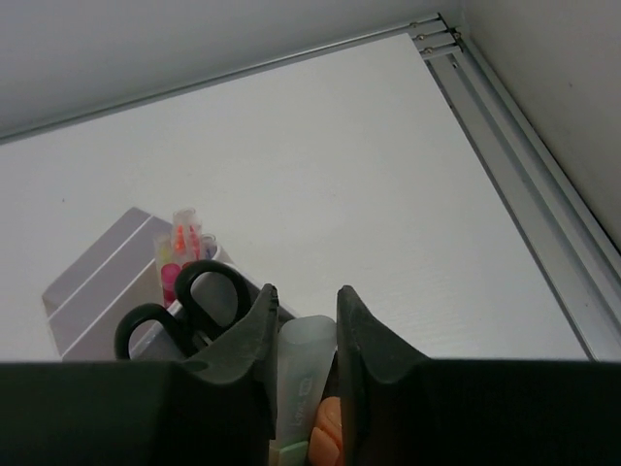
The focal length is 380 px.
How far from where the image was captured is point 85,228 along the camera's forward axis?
0.391m

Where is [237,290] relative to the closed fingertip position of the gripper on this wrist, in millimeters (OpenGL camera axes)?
(-35, -3, -34)

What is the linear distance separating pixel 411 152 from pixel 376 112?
6.8 cm

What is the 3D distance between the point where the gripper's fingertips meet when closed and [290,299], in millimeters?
164

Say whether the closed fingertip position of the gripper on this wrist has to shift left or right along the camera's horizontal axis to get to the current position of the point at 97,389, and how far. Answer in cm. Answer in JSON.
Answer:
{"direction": "left", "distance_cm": 1.7}

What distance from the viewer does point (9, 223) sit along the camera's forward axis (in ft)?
1.360

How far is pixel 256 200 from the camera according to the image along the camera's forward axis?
0.369 m

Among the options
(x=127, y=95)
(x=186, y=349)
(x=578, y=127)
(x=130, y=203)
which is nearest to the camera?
(x=186, y=349)

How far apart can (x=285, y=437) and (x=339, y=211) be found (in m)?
0.216

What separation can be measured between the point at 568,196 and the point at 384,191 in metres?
0.161

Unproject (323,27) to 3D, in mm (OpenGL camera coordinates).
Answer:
(11, 274, -499)

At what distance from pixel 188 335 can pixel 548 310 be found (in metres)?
0.245

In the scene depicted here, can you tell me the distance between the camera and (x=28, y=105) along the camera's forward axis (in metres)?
0.524

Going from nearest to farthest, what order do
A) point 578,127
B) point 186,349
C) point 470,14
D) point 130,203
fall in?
point 186,349
point 578,127
point 130,203
point 470,14

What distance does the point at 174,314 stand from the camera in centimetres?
16.5

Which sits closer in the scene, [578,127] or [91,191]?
[578,127]

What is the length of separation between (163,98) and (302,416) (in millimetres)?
470

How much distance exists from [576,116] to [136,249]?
383 mm

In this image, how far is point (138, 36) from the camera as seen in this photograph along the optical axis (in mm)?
475

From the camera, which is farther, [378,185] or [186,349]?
[378,185]

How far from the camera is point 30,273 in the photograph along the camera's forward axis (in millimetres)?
373

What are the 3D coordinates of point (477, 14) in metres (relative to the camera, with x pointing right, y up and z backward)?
(0.199, 0.270, -0.461)

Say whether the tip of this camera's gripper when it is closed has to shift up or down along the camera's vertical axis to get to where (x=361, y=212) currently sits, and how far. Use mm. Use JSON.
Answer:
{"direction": "up", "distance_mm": 44}

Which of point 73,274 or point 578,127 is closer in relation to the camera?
point 73,274

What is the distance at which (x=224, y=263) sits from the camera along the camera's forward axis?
0.175 m

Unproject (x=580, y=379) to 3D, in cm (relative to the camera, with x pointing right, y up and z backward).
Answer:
(2.3, -1.3, -3.3)

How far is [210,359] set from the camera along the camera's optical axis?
0.257ft
